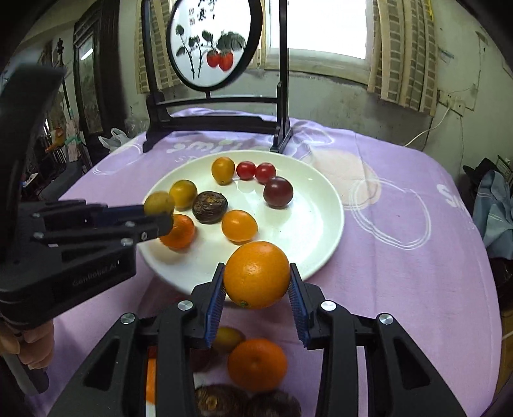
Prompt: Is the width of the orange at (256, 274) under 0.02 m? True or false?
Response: False.

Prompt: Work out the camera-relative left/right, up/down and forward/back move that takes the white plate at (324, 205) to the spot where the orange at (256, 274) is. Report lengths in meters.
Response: Left by 0.087 m, down by 0.045 m, back by 0.149 m.

